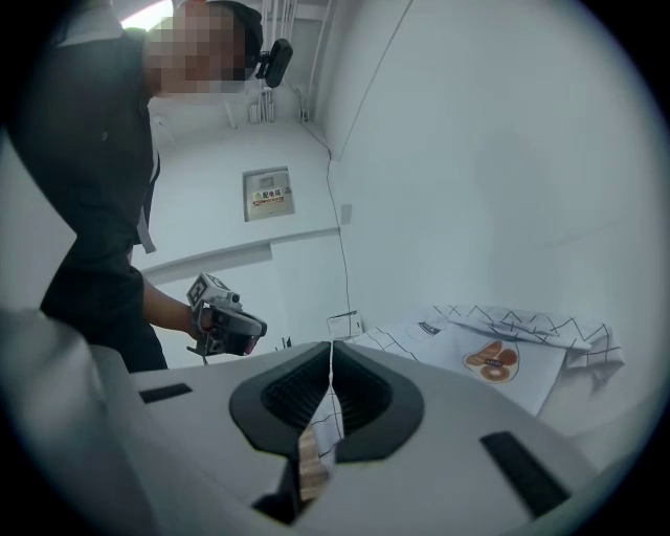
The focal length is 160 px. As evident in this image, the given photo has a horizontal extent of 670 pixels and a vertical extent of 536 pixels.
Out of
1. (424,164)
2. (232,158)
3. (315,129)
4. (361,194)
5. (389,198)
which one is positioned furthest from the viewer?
(315,129)

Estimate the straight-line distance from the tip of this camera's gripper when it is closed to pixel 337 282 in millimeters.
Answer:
1378

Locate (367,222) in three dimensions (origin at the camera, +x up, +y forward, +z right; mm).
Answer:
(324, 1139, 241)

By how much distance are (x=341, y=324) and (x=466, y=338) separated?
1.131m

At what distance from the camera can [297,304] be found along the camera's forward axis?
1382 mm

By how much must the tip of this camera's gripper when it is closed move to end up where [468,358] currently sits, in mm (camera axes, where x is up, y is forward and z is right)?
(-184, 194, 347)

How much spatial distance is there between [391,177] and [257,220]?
3.781ft

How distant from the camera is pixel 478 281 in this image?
1.531ft

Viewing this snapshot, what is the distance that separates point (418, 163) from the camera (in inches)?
24.41

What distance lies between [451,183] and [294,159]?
1.549m

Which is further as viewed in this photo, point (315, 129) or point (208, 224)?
point (315, 129)

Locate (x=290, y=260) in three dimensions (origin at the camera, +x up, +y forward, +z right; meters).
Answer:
(0.054, 1.400, -0.405)

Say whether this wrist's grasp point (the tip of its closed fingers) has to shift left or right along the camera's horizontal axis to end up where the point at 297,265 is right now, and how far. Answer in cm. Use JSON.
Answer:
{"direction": "left", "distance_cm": 33.3}

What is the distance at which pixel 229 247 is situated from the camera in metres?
1.260

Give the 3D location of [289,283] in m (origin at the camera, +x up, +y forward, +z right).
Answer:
(-0.153, 1.385, -0.412)

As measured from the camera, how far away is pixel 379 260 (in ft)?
3.562

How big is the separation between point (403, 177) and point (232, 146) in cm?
183.4

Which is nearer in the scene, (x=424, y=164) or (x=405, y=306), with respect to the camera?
(x=424, y=164)

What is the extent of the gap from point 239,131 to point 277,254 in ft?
5.304

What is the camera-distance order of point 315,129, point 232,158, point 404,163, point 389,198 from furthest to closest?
point 315,129
point 232,158
point 389,198
point 404,163

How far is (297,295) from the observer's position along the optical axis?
1.388 m

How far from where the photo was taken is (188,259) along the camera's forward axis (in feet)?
3.884

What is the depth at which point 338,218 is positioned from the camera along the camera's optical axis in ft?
4.845

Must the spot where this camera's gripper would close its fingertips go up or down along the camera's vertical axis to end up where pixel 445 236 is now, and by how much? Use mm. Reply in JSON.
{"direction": "up", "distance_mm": 180}

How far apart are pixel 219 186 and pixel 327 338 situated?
71.55 inches

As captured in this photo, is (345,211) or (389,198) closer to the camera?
(389,198)

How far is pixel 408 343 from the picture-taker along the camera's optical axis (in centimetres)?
47.4
